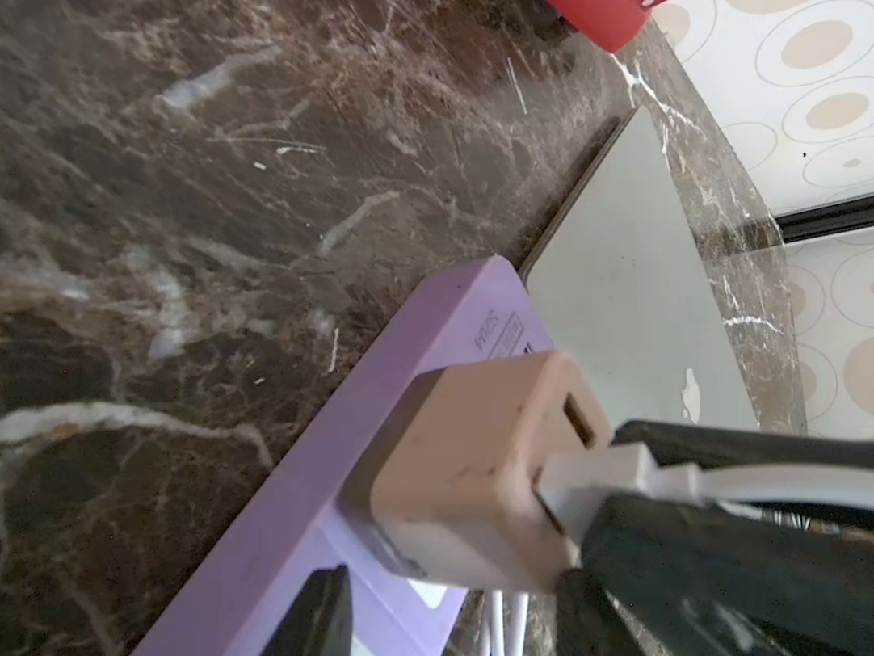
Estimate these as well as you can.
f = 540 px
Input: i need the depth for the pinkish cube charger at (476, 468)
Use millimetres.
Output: 95 mm.
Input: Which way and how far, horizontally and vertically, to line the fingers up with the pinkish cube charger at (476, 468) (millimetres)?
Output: Right 5 mm, then up 19 mm.
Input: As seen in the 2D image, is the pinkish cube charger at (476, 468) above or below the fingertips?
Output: Above.
